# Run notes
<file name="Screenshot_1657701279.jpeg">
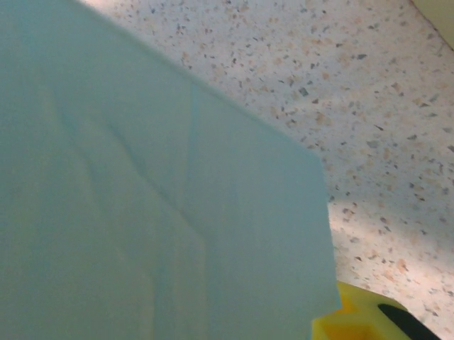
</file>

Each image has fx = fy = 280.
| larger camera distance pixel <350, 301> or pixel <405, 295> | pixel <405, 295> |
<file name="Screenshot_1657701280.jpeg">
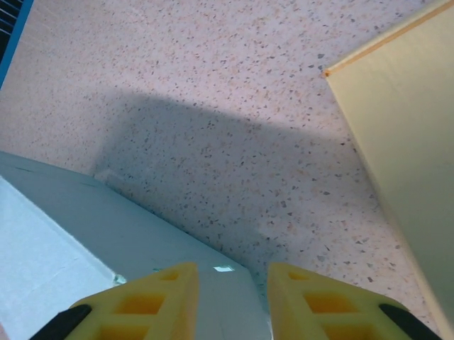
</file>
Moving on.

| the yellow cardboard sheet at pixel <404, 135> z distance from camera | 11.8 cm |
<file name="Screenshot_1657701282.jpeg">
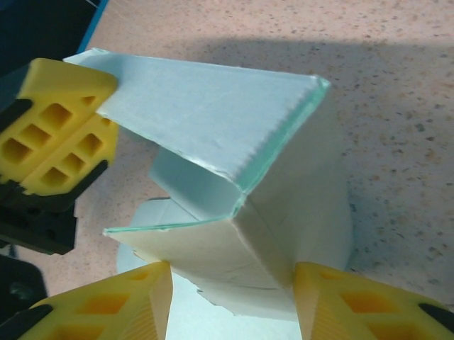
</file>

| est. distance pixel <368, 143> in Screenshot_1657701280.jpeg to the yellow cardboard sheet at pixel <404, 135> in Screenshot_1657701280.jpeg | 1.4 cm |
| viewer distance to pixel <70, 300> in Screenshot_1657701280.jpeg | 9.6 cm |
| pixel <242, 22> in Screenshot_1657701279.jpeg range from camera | 15.1 cm |
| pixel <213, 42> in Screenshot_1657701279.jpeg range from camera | 16.1 cm |
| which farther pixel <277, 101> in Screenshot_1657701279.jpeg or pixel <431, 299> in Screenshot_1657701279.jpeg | pixel <277, 101> in Screenshot_1657701279.jpeg |
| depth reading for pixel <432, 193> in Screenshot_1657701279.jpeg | 10.9 cm |
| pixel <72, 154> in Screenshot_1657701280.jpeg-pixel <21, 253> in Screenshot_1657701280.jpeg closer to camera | pixel <21, 253> in Screenshot_1657701280.jpeg |
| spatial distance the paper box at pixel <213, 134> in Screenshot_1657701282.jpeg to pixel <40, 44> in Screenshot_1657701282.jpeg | 69.3 cm |
